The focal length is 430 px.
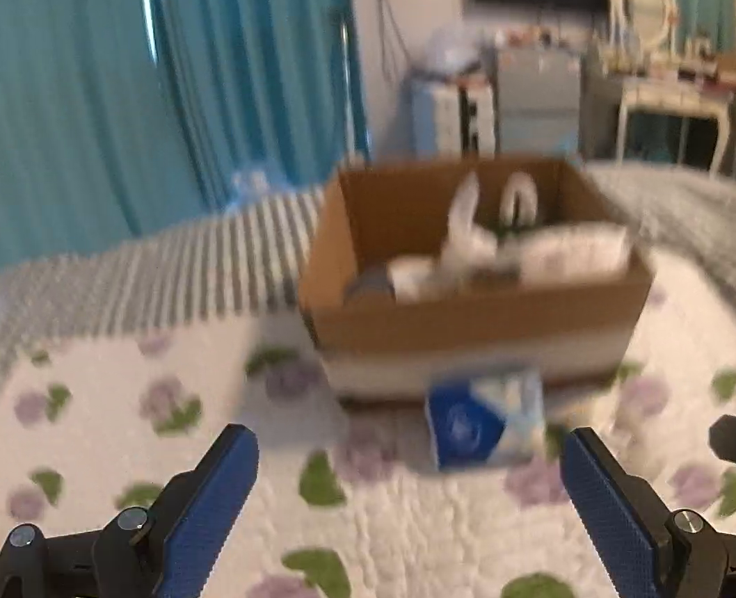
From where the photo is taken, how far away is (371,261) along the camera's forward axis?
414mm

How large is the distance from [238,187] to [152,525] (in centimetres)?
151.0

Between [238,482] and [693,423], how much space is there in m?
0.31

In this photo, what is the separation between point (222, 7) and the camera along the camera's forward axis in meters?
1.57

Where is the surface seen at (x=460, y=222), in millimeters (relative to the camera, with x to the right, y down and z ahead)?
(64, -54, 290)

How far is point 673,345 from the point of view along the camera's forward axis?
11.66 inches

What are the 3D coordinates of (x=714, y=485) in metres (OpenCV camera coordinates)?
(0.235, 0.126, 0.201)

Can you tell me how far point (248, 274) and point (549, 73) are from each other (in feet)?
5.32

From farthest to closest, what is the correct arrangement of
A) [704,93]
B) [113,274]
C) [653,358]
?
[704,93]
[113,274]
[653,358]

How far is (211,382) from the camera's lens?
0.34m

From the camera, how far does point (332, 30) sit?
1.73 m

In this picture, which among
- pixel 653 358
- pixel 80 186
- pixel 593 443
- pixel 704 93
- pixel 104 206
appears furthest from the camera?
pixel 704 93

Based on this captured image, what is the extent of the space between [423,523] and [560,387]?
0.415 feet

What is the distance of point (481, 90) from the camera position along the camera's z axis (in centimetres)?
148.7

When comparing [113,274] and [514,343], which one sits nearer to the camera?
[514,343]

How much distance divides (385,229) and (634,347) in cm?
24.4

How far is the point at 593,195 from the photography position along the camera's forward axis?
0.31 m

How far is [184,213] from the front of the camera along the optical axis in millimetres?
1810

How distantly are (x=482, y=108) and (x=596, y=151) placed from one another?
0.76m

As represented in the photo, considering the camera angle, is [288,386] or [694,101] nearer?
[288,386]

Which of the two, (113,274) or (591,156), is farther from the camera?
(591,156)

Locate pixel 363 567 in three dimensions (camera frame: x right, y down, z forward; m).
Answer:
(-0.006, 0.156, 0.215)

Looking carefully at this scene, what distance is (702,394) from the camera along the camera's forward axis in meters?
0.26
